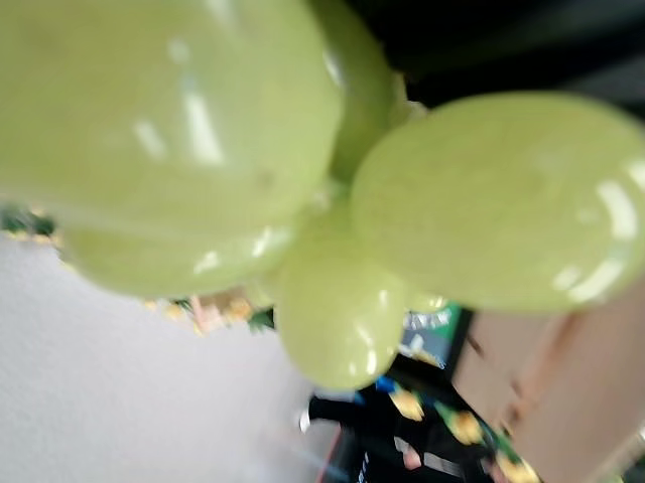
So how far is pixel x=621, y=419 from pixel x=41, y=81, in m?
I get 0.218 m.

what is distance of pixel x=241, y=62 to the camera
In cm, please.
Its depth is about 4.6 cm.

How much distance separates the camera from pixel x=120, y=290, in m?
The camera is 0.065 m from pixel x=120, y=290.

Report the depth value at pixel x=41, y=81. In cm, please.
Roughly 4.0 cm.

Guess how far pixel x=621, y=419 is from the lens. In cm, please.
Maybe 14.1 cm.

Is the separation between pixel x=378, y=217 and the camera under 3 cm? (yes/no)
no

